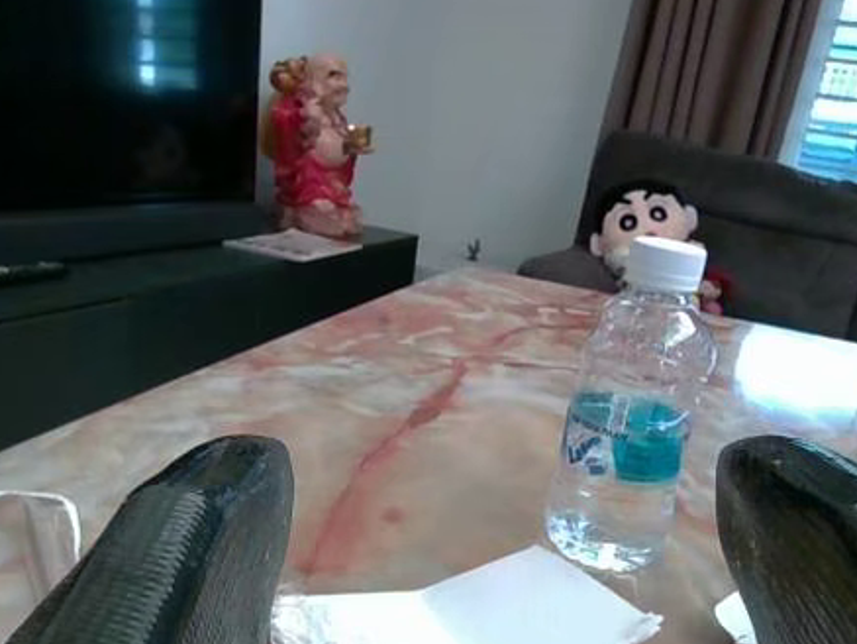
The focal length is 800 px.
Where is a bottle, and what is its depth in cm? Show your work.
Position in the image: (648, 358)
Opposite edges: (577, 388), (688, 418)
Apparent span = sqrt((688 - 577)^2 + (418 - 388)^2) = 115 px
True span: about 4.5 cm
Depth = focal length * true span / apparent span = 800 * 4.5 / 115 = 31.3 cm
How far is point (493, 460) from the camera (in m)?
0.42
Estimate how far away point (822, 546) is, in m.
0.07
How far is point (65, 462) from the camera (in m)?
0.36
